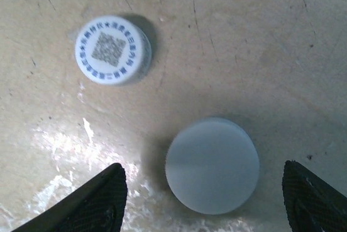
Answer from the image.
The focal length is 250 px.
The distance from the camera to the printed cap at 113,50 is 4 inches.
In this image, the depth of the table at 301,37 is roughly 4 inches.
